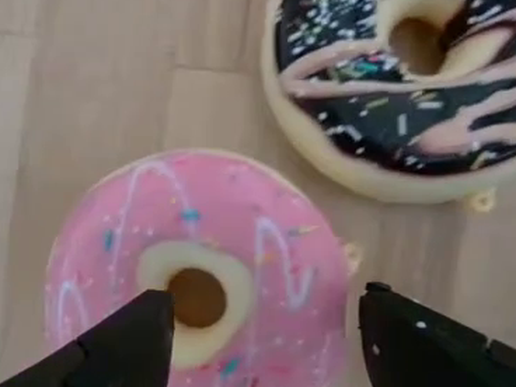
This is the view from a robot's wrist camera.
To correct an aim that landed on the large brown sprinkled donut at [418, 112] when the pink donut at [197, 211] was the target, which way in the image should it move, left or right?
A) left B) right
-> A)
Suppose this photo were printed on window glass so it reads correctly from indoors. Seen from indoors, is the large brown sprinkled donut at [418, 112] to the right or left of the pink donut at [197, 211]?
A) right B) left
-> A)
